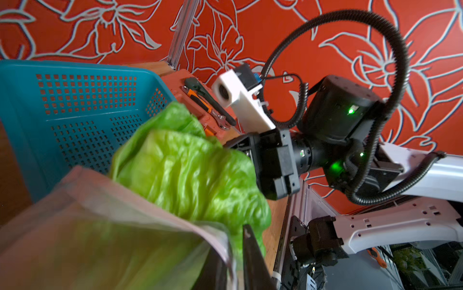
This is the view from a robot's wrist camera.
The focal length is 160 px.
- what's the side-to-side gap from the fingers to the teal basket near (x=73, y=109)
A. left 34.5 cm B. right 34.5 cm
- A.
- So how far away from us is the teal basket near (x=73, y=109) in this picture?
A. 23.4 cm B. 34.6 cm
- B.
